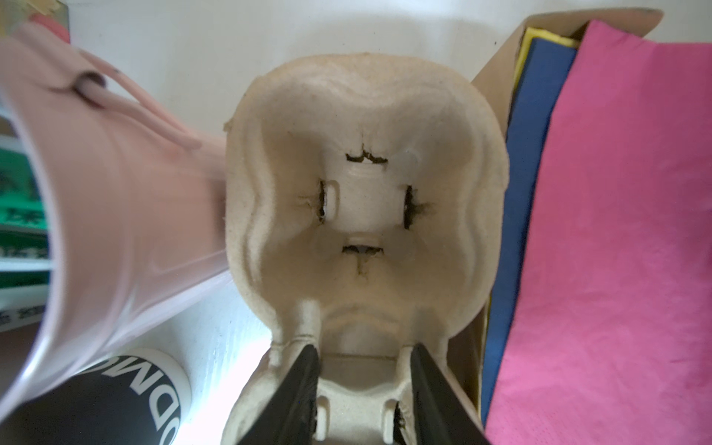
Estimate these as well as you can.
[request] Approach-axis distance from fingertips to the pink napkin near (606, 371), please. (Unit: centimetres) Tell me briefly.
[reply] Approximately 0.7 cm.
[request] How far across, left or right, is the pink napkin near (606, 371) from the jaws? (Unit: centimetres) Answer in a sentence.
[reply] I'd say 10.6 cm right.
